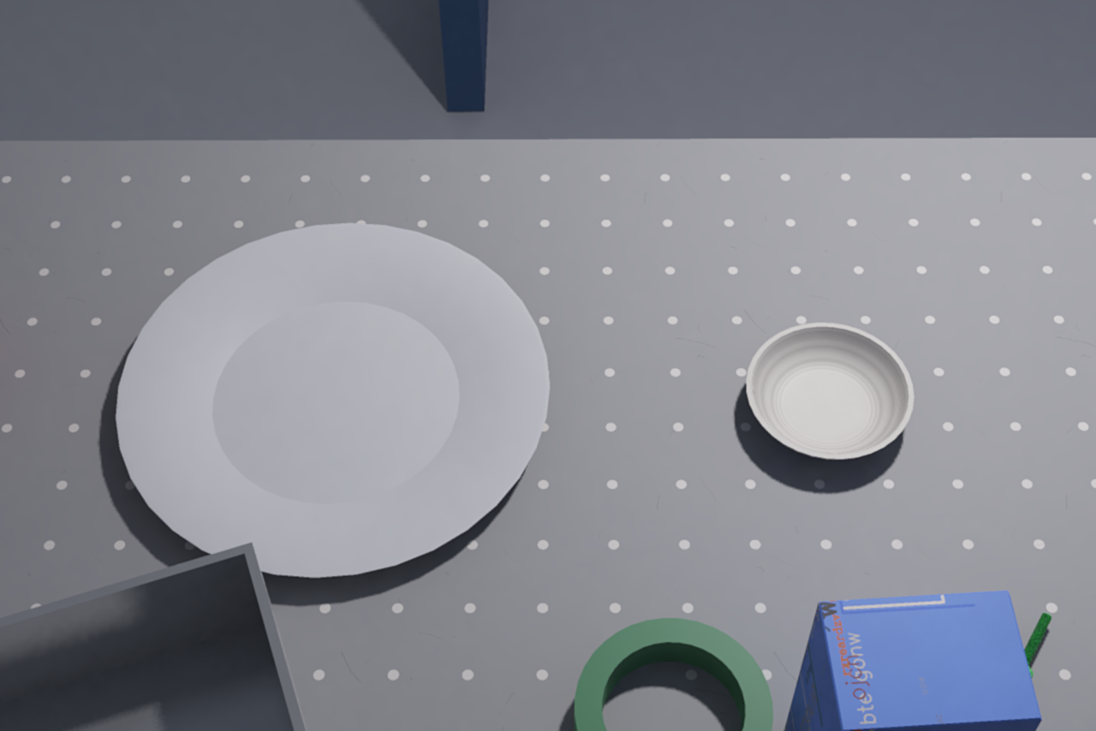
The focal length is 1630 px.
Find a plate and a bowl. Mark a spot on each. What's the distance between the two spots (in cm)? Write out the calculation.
Plate: at (333, 399), depth ≈ 100.7 cm
Bowl: at (830, 390), depth ≈ 100.8 cm
Difference in the image plane ≈ 30.6 cm
Depth difference = 100.8 − 100.7 = 0.1 cm
Straight-line distance = √(difference in the image plane² + depth difference²) = √(30.6² + 0.1²) = 30.6 cm
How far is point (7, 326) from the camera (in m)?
1.047
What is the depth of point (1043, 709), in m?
0.887
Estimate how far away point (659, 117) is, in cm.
228.8
